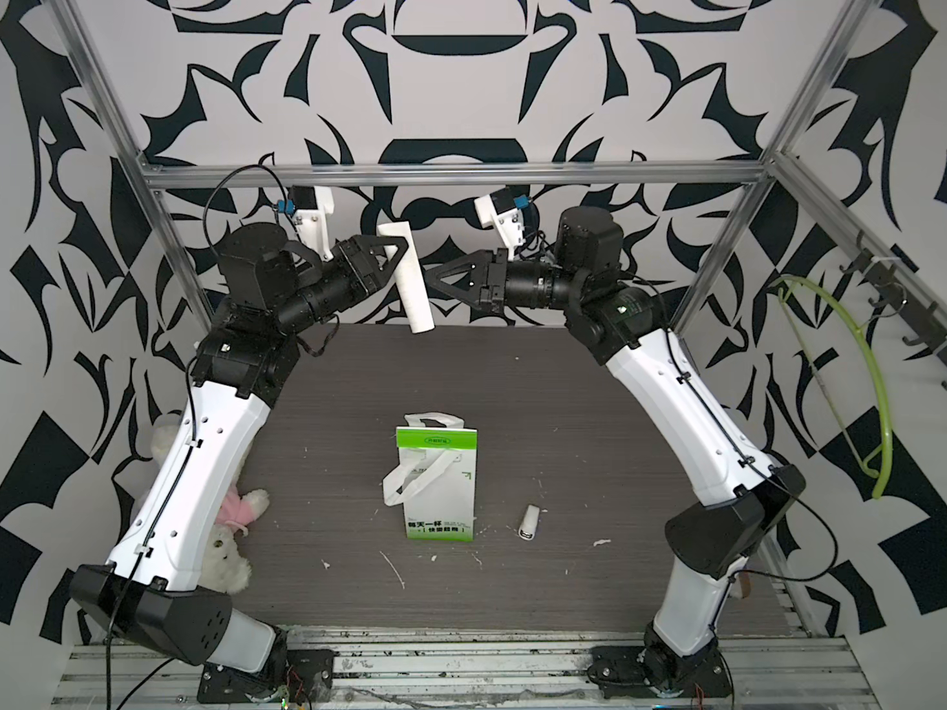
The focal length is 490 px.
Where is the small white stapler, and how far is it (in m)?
(528, 528), 0.878 m
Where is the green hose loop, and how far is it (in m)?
(780, 282), 0.908 m
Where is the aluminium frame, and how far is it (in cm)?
(771, 171), 91.5 cm
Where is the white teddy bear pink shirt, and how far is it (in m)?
(225, 564), 0.799 m
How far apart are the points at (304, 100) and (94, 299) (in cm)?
49.8
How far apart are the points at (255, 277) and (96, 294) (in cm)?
56.9
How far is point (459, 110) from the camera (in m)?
0.875
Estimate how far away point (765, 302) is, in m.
0.963
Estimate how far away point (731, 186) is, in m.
0.986
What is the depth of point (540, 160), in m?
0.950
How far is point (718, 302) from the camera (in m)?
1.123
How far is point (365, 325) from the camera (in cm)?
124.6
